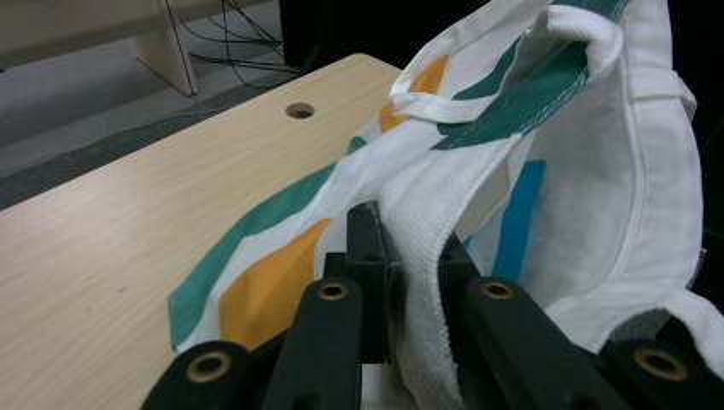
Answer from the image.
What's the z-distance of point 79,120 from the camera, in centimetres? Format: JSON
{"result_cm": 161.4}
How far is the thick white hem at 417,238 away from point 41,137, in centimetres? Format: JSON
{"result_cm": 197.3}
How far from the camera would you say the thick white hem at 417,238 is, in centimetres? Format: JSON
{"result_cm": 8.9}
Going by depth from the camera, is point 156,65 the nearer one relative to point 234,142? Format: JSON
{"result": false}
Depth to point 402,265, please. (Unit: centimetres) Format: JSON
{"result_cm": 9.1}
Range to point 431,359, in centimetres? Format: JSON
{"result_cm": 8.3}
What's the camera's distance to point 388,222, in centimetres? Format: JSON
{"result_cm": 10.4}
